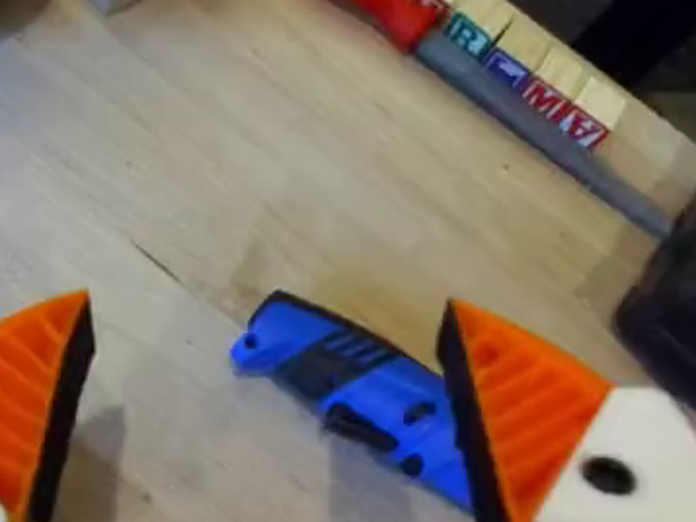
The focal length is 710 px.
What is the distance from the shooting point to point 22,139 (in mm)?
356

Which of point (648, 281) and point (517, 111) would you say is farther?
point (517, 111)

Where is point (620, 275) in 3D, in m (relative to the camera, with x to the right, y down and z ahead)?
(0.164, 0.009, 0.459)

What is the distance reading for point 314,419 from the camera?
354 mm

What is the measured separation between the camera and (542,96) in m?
0.468

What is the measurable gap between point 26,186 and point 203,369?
0.130 metres

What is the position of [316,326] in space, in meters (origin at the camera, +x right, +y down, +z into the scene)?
(-0.015, 0.030, 0.324)

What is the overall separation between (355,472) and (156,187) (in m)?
0.179

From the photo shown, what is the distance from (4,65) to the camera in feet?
1.209

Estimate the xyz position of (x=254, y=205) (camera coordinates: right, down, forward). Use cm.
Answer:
(-5.2, -3.1, 38.9)

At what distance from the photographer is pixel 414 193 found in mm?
429

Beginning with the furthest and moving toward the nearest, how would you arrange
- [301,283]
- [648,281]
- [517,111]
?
[517,111] → [648,281] → [301,283]

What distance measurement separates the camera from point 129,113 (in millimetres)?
384

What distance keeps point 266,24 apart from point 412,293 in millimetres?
189

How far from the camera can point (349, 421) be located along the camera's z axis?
0.324 metres

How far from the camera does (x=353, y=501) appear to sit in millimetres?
345

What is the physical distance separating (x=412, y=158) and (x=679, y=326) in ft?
0.560

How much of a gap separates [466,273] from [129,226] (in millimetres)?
191

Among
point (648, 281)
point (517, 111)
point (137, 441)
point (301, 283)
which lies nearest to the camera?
point (137, 441)

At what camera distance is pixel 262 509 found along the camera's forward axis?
328mm

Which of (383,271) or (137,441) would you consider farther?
(383,271)

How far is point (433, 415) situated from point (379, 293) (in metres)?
0.093
